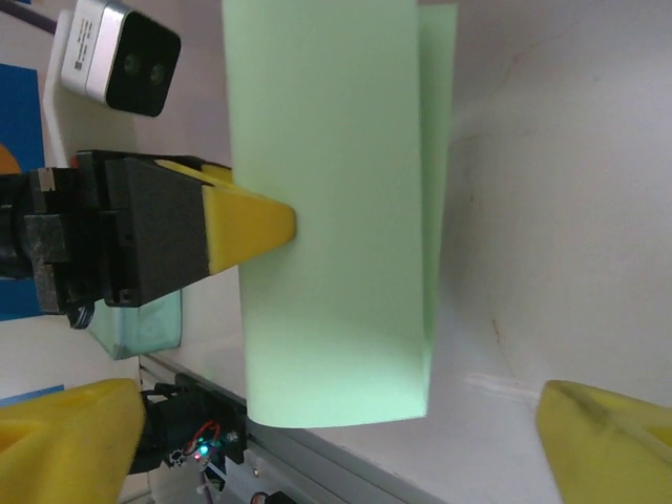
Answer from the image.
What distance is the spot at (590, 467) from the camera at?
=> ~0.075 m
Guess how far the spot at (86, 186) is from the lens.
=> ~0.166 m
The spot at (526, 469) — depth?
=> ~0.224 m
